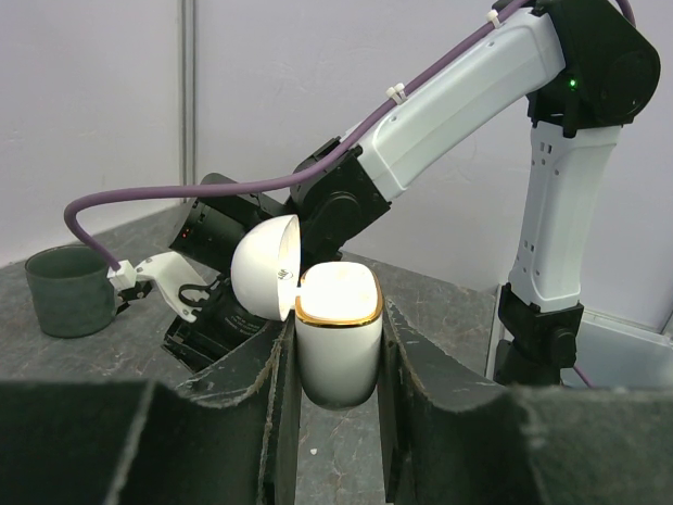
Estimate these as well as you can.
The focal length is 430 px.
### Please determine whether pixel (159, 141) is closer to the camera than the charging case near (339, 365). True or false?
false

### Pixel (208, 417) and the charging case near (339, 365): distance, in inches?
The distance of pixel (208, 417) from the charging case near (339, 365) is about 2.4 in.

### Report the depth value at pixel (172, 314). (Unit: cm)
Pixel (172, 314) has a depth from the camera of 59.5 cm.

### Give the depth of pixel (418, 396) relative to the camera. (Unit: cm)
From the viewpoint of this photo, pixel (418, 396) is 6.8 cm away.

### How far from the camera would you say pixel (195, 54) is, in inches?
From the lens, pixel (195, 54) is about 35.2 in away.

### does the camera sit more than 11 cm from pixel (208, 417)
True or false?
false

